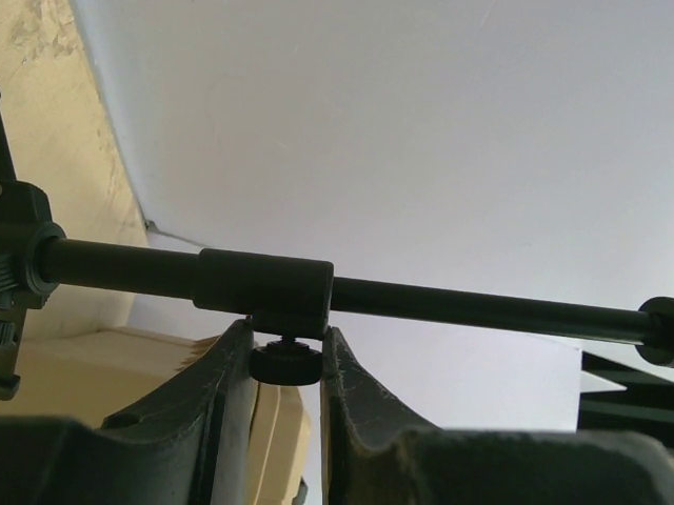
The small knob located at [285, 364] vs pixel [178, 137], which is nearer the lens?
The small knob located at [285, 364].
If you measured from the camera, how much farther would pixel [633, 229] be than pixel [18, 239]?
33.6 cm.
distance from camera to pixel [662, 40]?
26.7 cm.
Can you tell how far pixel [453, 203] is from the camera?
48.7 cm.
which is deeper pixel [62, 368] or pixel [429, 315]
Pixel [62, 368].
Please determine how far apart pixel [62, 368] and the small knob located at [285, 364] are.
21.2 cm.
